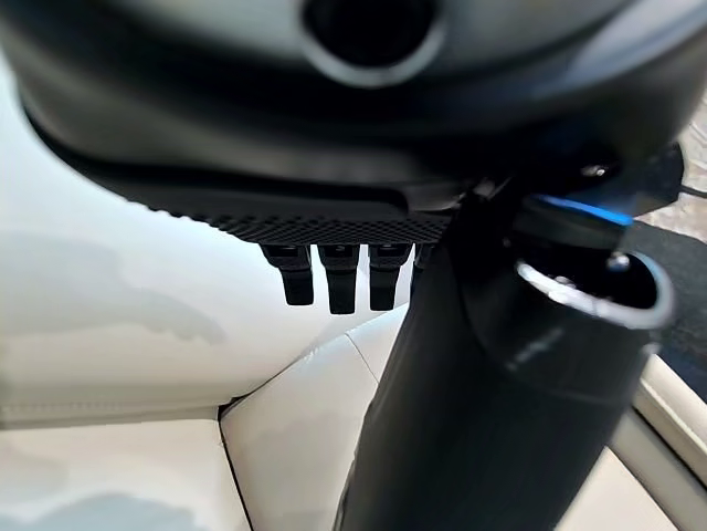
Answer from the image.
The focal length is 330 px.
<question>How far off is the spot at (643, 41) from whoever took this picture? Use a full sentence.</question>
<answer>The camera is separated from the spot at (643, 41) by 0.041 metres.</answer>
<question>Looking at this photo, what's the depth of the spot at (418, 351)? Use a full sentence.</question>
<answer>The spot at (418, 351) is at a depth of 0.070 metres.</answer>
<question>Estimate how far from the lens the spot at (291, 360) is. Use a full sentence.</question>
<answer>The spot at (291, 360) is at a depth of 0.424 metres.</answer>
